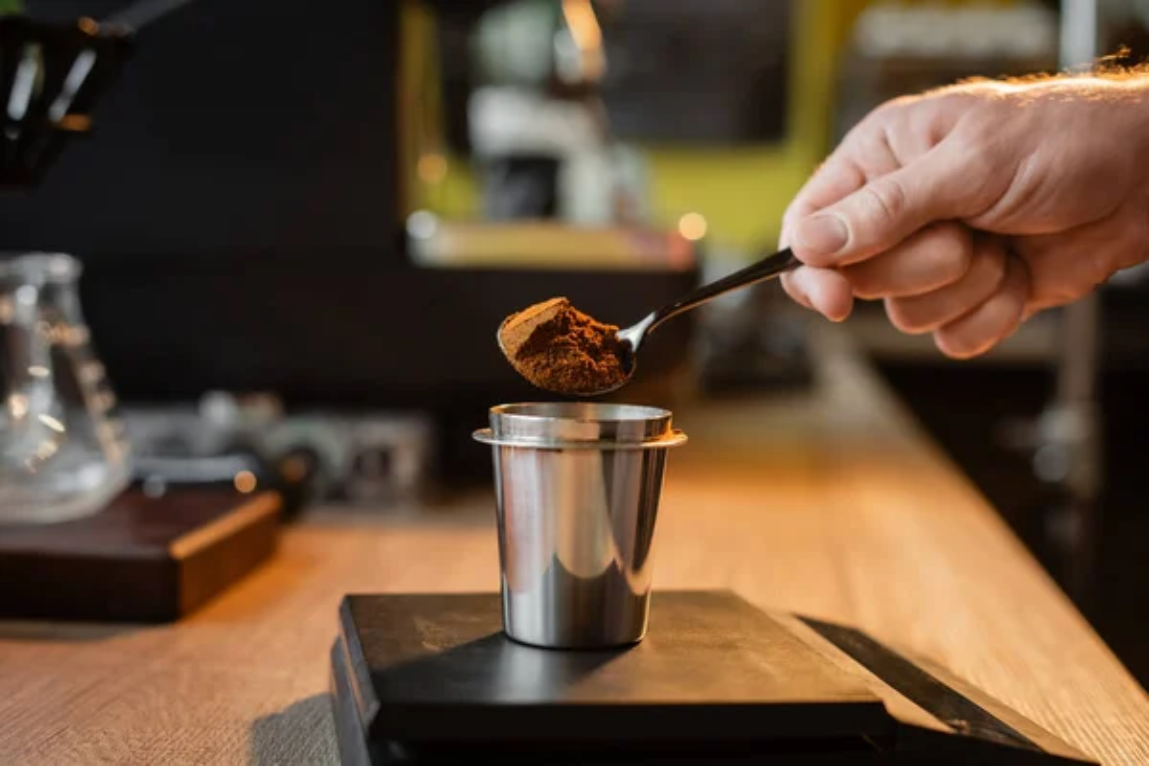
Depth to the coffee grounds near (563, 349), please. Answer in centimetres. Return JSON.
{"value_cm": 57.8}
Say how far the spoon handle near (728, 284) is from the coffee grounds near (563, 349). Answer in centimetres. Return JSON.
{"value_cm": 6.3}
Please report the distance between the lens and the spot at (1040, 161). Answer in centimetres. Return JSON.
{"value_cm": 64.7}
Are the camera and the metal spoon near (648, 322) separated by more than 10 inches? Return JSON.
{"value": true}
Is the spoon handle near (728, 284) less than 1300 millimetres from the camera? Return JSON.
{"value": true}
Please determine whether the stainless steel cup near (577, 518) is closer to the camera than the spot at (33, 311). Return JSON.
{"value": true}
